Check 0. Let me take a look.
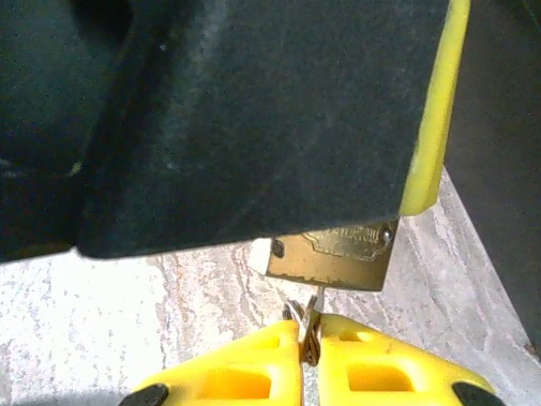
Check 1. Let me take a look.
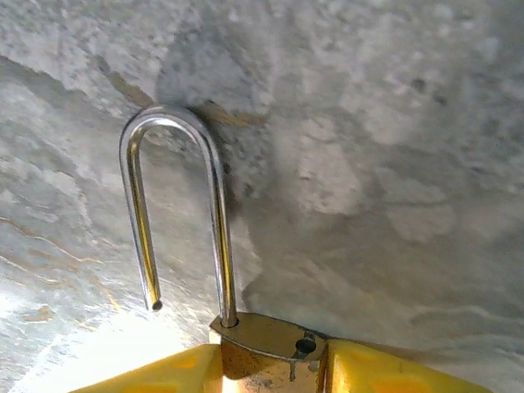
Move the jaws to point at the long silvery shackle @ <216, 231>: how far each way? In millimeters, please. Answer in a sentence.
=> Pointing the fingers straight at the long silvery shackle @ <216, 231> calls for a shift of 13 mm left and 35 mm up.
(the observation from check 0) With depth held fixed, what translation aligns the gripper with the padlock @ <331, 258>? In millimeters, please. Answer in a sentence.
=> Centering the claw on the padlock @ <331, 258> means moving it 3 mm right and 29 mm up.
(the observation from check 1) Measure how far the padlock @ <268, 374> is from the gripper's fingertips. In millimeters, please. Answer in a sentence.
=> The padlock @ <268, 374> is located 6 mm from the end effector's fingertips.
